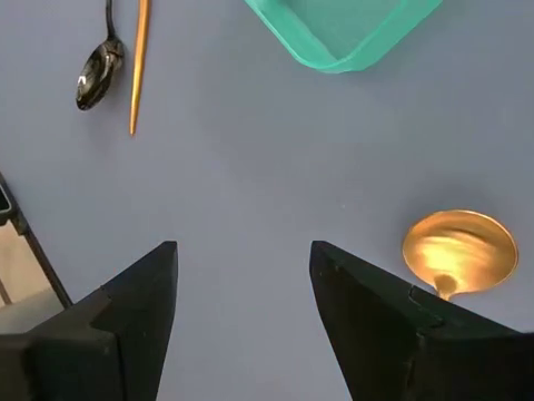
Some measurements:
Question: to reach the gold spoon located at 457,254 do the jaws go right? Return a boolean.
Answer: true

Question: Determine if the end effector, advanced 100 millimeters along its pointing direction, would still be short of the gold spoon located at 457,254. Return a boolean.
Answer: false

